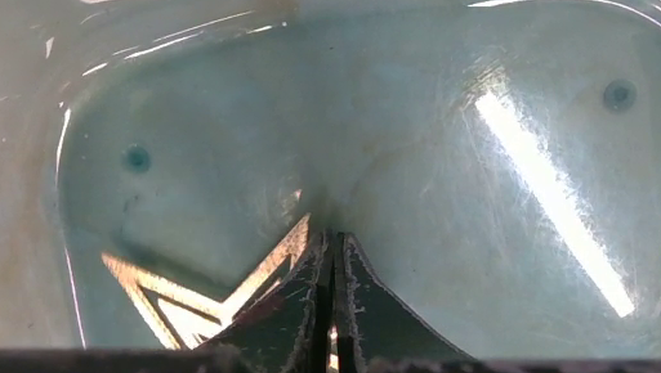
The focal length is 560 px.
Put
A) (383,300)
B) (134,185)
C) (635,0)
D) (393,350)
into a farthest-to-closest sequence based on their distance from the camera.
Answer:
(134,185) → (635,0) → (383,300) → (393,350)

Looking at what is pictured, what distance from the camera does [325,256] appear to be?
0.12 metres

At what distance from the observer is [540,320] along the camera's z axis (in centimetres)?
15.5

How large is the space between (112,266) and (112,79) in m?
0.05

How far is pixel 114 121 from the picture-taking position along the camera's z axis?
153 mm

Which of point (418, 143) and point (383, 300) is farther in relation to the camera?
point (418, 143)

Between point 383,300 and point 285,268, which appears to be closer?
point 383,300

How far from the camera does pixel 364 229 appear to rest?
154 millimetres

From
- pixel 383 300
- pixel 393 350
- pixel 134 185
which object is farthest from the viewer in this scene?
pixel 134 185

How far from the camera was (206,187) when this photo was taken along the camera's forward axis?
155 mm

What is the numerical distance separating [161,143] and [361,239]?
6.1cm

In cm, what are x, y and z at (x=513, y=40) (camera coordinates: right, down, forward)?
(4.6, -3.7, 13.7)

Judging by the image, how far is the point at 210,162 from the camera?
15.3cm

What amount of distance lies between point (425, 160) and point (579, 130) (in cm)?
4.0

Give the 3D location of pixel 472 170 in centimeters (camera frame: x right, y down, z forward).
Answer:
(3.8, -0.4, 14.7)

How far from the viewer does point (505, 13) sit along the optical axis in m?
0.14

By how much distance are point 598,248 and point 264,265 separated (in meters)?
0.09

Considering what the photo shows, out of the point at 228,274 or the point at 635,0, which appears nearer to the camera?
the point at 635,0

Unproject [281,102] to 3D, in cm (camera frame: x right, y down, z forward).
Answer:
(-1.3, -2.2, 14.7)

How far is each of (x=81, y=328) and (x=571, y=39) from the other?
160mm

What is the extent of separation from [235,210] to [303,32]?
0.05 meters

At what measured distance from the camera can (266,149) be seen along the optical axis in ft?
0.49

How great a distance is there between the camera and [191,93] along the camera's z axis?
14.9 cm
